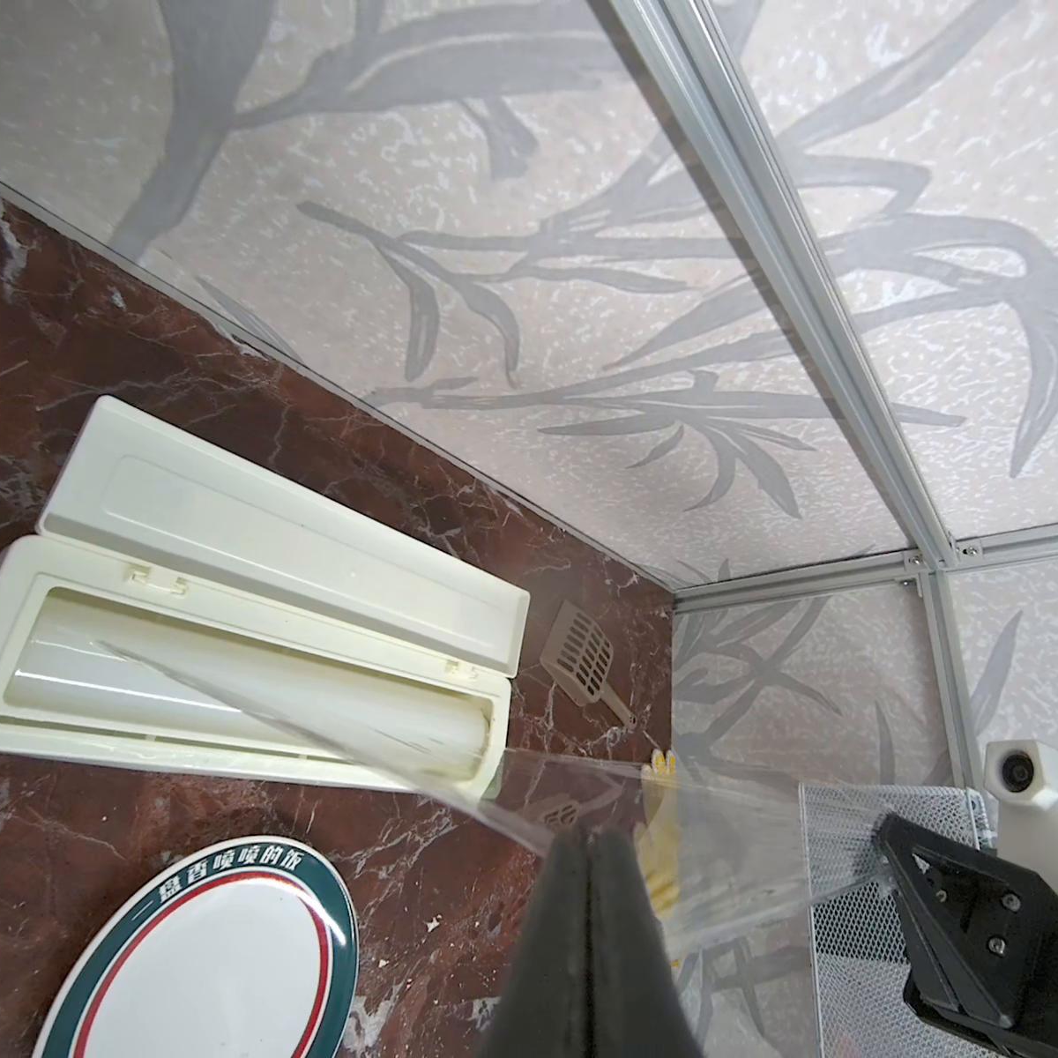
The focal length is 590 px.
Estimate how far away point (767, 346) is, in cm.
48.8
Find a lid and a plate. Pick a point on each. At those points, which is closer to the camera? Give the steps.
Lid: pixel (155, 497), depth ≈ 33.2 cm
Plate: pixel (219, 967), depth ≈ 37.5 cm
Comparison: 33.2 < 37.5
Closer to the camera: lid
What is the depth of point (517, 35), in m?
0.299
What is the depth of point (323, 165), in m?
0.364
